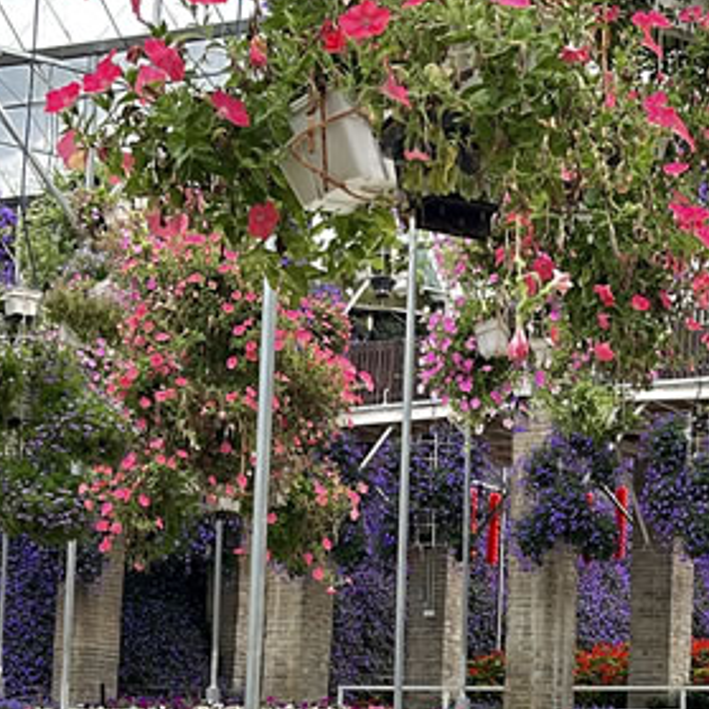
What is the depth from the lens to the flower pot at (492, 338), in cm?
793.4
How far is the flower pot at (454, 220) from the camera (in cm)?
454.7
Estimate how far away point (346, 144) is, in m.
3.773
